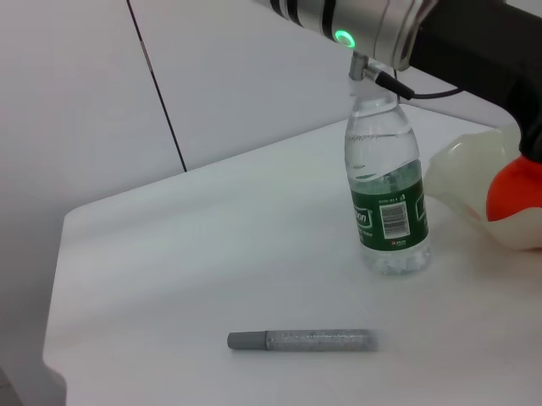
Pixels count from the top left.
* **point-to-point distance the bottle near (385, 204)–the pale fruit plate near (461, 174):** 0.15 metres.
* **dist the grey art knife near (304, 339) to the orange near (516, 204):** 0.21 metres.
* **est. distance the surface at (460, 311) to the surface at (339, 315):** 0.09 metres.
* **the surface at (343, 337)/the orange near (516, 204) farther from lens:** The orange near (516, 204).
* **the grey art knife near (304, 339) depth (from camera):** 0.38 metres.
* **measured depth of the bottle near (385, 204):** 0.41 metres.
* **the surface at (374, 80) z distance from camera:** 0.38 metres.
